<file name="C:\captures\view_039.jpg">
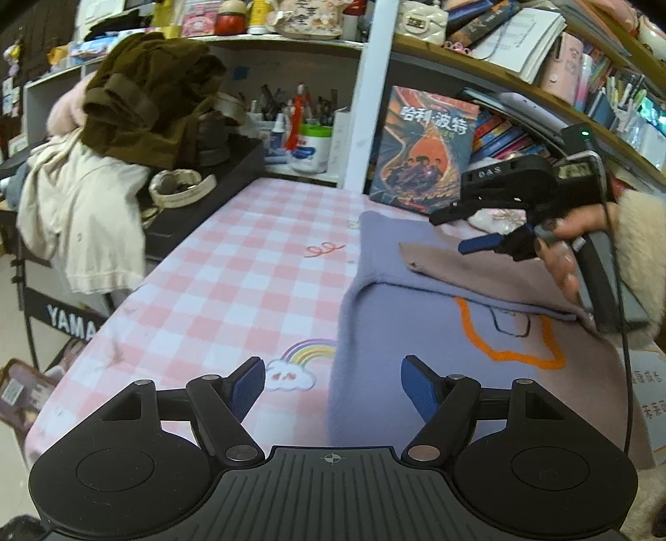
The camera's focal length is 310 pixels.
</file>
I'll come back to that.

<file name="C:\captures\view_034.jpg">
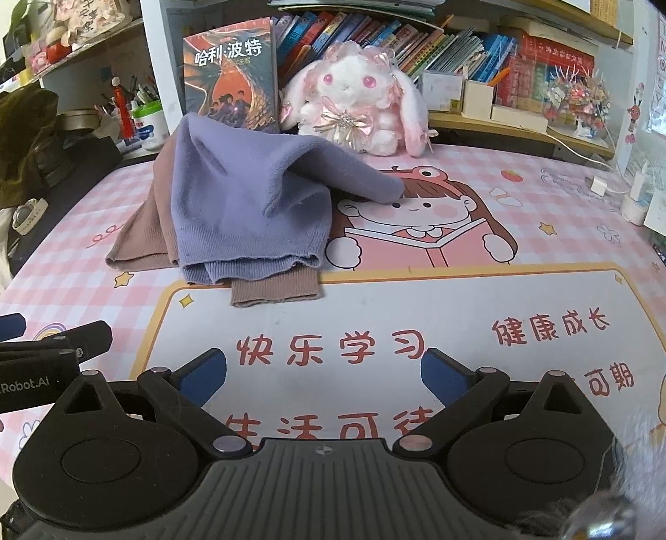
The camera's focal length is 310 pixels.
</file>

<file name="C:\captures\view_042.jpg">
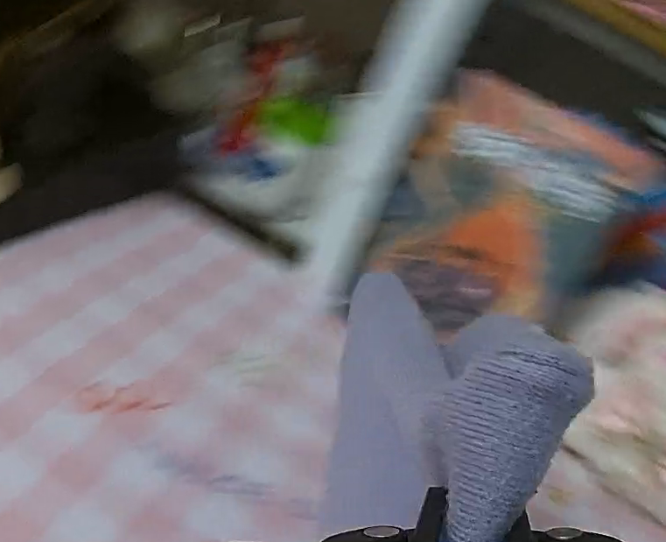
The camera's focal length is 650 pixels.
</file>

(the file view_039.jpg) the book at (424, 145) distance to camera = 50.2 centimeters
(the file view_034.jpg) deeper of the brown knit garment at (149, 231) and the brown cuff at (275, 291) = The brown knit garment
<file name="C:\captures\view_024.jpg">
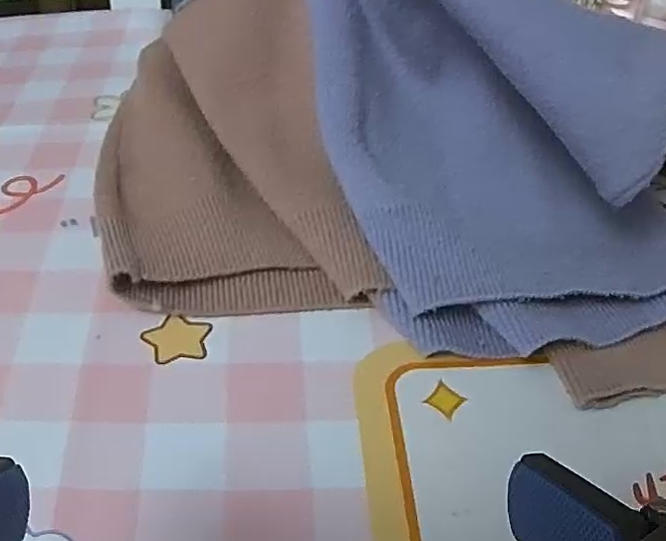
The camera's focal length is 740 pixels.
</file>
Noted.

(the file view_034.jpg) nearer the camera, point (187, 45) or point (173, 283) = Point (173, 283)
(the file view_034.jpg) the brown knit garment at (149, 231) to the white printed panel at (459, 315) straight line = 32.6 centimeters
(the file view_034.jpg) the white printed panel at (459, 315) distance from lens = 23.4 centimeters
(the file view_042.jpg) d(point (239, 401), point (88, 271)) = 16.3 centimeters
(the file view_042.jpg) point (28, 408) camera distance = 34.1 centimeters
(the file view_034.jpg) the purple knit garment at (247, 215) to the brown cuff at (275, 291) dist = 9.9 centimeters
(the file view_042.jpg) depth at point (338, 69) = 76.4 centimeters
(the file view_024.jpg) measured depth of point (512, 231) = 29.3 centimeters
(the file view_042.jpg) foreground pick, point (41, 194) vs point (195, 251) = Point (41, 194)
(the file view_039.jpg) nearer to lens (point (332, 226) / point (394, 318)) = Point (394, 318)
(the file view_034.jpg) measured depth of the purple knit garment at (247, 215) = 30.8 centimeters
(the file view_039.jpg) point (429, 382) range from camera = 10.6 centimeters
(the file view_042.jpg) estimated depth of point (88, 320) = 42.6 centimeters
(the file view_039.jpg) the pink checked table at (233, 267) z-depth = 32.6 centimeters
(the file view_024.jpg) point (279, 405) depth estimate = 24.2 centimeters
